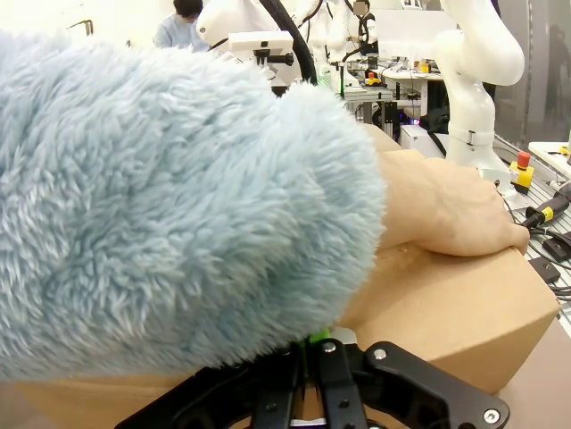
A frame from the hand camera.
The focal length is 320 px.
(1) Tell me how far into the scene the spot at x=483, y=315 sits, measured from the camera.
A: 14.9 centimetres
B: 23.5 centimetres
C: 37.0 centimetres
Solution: A
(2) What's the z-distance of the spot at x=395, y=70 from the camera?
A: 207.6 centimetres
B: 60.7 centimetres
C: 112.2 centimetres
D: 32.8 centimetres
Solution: A
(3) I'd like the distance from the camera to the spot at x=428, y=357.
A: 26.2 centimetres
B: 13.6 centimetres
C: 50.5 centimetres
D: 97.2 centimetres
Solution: B
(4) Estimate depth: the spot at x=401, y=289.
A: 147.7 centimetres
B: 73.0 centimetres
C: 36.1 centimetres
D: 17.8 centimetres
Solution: D
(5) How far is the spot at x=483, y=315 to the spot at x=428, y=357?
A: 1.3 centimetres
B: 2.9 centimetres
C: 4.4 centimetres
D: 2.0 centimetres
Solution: C
